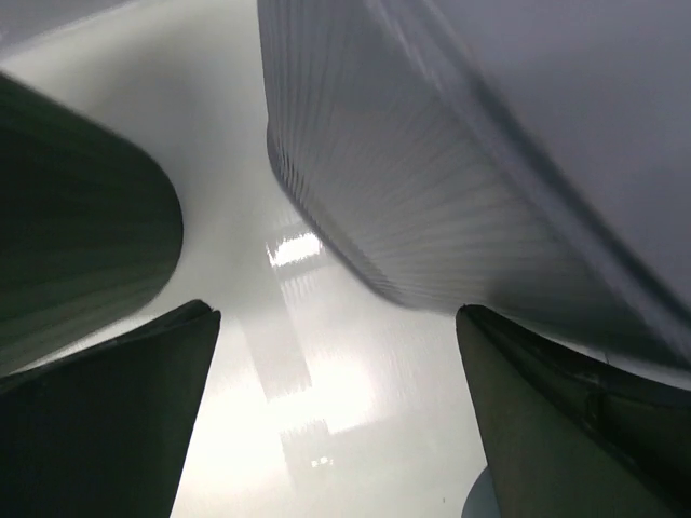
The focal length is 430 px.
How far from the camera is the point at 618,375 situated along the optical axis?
0.270ft

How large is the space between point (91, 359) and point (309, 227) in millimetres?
315

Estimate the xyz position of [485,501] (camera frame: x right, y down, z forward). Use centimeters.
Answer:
(12.8, 22.1, 37.7)

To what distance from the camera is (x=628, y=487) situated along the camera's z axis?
6.4 cm

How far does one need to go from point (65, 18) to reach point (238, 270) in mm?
283

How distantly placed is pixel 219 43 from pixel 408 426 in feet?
1.331

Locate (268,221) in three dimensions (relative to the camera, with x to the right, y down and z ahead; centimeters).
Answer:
(-7.0, -3.2, 40.0)

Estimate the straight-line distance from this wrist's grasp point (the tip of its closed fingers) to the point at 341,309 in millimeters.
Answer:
255

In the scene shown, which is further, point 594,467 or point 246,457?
point 246,457

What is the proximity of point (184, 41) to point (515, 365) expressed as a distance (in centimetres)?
41.8

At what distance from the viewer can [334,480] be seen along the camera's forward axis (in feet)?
1.347

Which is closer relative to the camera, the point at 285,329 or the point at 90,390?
the point at 90,390

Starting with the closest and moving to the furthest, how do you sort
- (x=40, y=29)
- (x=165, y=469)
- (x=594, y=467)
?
1. (x=594, y=467)
2. (x=165, y=469)
3. (x=40, y=29)

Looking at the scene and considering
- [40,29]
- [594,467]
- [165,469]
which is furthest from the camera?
[40,29]

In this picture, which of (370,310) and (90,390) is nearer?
(90,390)

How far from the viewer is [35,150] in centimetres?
21.4

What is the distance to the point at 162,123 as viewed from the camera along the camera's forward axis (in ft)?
1.306

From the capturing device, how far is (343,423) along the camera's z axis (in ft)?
1.338

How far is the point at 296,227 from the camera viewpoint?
0.400 metres

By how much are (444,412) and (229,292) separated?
0.236 meters

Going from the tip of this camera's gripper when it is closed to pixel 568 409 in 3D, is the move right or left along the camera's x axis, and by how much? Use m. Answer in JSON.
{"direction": "right", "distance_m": 0.044}

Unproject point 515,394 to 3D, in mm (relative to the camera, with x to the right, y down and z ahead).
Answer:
(41, 33, 100)

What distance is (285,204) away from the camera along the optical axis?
0.399m

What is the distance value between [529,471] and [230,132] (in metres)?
0.376

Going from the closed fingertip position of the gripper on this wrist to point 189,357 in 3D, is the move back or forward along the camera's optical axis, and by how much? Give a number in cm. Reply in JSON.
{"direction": "back", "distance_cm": 2.6}

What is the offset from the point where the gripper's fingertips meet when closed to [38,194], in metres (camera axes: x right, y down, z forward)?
(-0.147, -0.049, 0.057)

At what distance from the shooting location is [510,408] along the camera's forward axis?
103 mm
